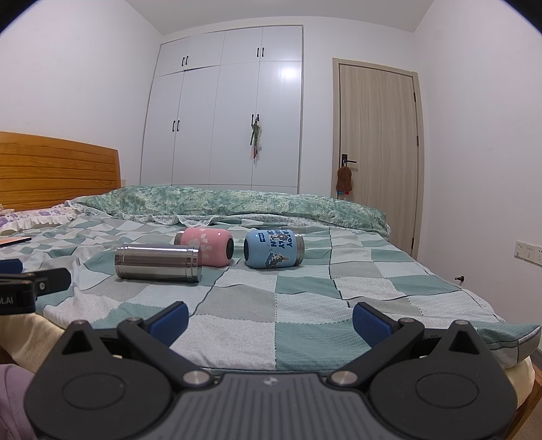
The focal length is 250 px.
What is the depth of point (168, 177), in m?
2.409
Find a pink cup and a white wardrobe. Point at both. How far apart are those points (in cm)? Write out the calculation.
Pink cup: pixel (215, 243), depth ≈ 50.1 cm
White wardrobe: pixel (215, 81), depth ≈ 217.2 cm
Gap across the image ≈ 174.8 cm
Depth gap = 217.2 - 50.1 = 167.1 cm
Total distance = sqrt(gap across the image^2 + depth gap^2) = sqrt(174.8^2 + 167.1^2) = 241.8 cm
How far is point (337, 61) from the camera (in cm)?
199.3
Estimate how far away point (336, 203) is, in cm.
120.5
